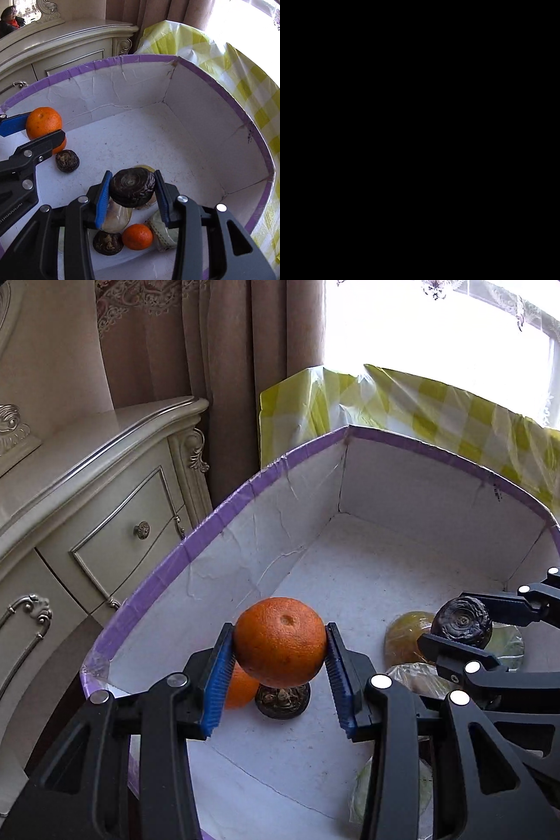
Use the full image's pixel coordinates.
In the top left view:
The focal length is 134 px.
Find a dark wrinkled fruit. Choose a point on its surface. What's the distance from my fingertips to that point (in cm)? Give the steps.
Where the fingertips would meet: at (134, 178), depth ≈ 12.9 cm
Dark wrinkled fruit: at (132, 187), depth ≈ 9.8 cm
Forward = object depth − fingertip depth = 9.8 − 12.9 = -3.1 cm
Right of the fingertips ≈ -0.2 cm
Down from the fingertips ≈ -0.2 cm
Distance = √(forward² + right² + down²) = √((-3.1)² + (-0.2)² + (-0.2)²) = 3.1 cm
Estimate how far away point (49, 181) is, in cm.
17.9
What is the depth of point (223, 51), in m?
0.24
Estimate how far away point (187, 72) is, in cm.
19.1
